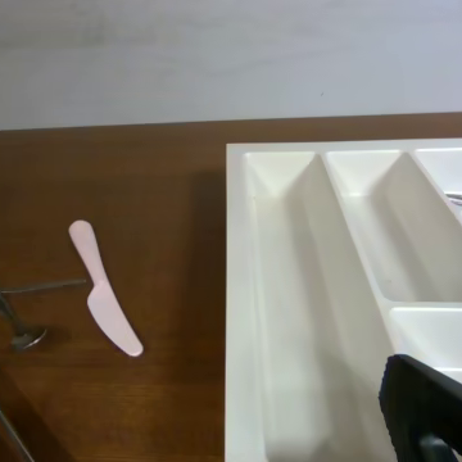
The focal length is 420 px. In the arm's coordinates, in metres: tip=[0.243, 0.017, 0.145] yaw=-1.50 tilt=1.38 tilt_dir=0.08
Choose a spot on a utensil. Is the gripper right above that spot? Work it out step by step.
Utensil: pixel (27, 338)
Going straight down, the gripper lands: below the image
Gap right in the image ≈ -0.125 m
Gap up in the image ≈ 0.139 m
Image right, in the arm's axes = (cos(yaw), sin(yaw)) = (cos(-1.50), sin(-1.50)) = (0.071, -0.997)
Image up, in the arm's axes = (-sin(yaw), cos(yaw)) = (0.997, 0.071)
Move = gap right · image right + gap up · image up = -0.125 · (0.071, -0.997) + 0.139 · (0.997, 0.071) = (0.130, 0.134) m
Goal = tip + move = (0.243, 0.017) + (0.130, 0.134) = (0.373, 0.151) m
Distance to move = √(0.130² + 0.134²) = 0.187 m
Lined up (within 0.02 m)? 0.187 ≥ 0.02, so no
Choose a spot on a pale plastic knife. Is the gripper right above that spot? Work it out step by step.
Pale plastic knife: pixel (104, 308)
Going straight down, the gripper lands: below the image
Gap right in the image ≈ -0.073 m
Gap up in the image ≈ 0.167 m
Image right, in the arm's axes = (cos(yaw), sin(yaw)) = (cos(-1.50), sin(-1.50)) = (0.071, -0.997)
Image up, in the arm's axes = (-sin(yaw), cos(yaw)) = (0.997, 0.071)
Move = gap right · image right + gap up · image up = -0.073 · (0.071, -0.997) + 0.167 · (0.997, 0.071) = (0.161, 0.085) m
Goal = tip + move = (0.243, 0.017) + (0.161, 0.085) = (0.404, 0.102) m
Distance to move = √(0.161² + 0.085²) = 0.182 m
Lined up (within 0.02 m)? 0.182 ≥ 0.02, so no
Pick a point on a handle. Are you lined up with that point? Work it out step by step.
Handle: pixel (81, 232)
Going straight down, the gripper lands: below the image
Gap right in the image ≈ -0.111 m
Gap up in the image ≈ 0.266 m
Image right, in the arm's axes = (cos(yaw), sin(yaw)) = (cos(-1.50), sin(-1.50)) = (0.071, -0.997)
Image up, in the arm's axes = (-sin(yaw), cos(yaw)) = (0.997, 0.071)
Move = gap right · image right + gap up · image up = -0.111 · (0.071, -0.997) + 0.266 · (0.997, 0.071) = (0.257, 0.130) m
Goal = tip + move = (0.243, 0.017) + (0.257, 0.130) = (0.500, 0.147) m
Distance to move = √(0.257² + 0.130²) = 0.288 m
Lined up (within 0.02 m)? 0.288 ≥ 0.02, so no
